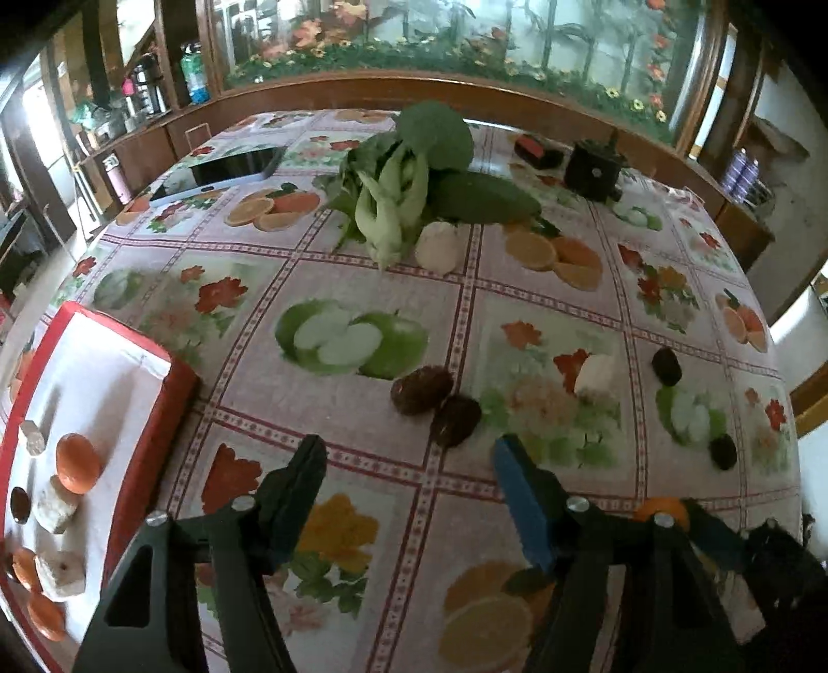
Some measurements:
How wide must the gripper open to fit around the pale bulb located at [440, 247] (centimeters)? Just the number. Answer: 2.7
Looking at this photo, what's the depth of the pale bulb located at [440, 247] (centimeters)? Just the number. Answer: 18.3
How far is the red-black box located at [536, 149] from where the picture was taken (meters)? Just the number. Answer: 0.289
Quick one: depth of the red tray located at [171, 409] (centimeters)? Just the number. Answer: 12.5
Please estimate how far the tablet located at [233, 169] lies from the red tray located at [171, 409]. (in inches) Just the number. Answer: 11.4
